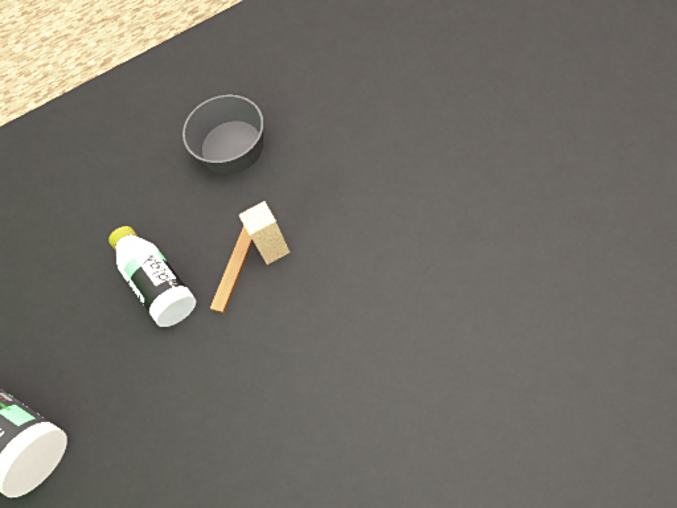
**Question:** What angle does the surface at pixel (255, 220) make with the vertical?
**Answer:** About 90°.

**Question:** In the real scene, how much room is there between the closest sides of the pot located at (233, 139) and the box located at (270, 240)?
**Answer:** About 9.6 cm.

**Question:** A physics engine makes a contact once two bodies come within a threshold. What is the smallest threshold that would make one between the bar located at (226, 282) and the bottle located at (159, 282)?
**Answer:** About 1.7 cm.

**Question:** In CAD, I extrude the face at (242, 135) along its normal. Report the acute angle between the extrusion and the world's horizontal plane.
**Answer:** About 90°.

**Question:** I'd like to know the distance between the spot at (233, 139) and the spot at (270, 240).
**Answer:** About 18.8 cm.

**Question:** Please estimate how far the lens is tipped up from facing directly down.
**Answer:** About 24°.

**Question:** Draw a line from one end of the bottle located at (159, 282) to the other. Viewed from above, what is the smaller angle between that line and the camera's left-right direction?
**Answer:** About 50°.

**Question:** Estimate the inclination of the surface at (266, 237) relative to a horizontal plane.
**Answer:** About 90°.

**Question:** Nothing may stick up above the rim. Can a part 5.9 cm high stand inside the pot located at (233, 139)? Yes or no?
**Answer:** No.

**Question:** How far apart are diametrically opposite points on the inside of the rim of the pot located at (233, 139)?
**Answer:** About 9.6 cm.

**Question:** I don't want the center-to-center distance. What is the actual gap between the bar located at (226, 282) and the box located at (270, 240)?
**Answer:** About 0.7 cm.

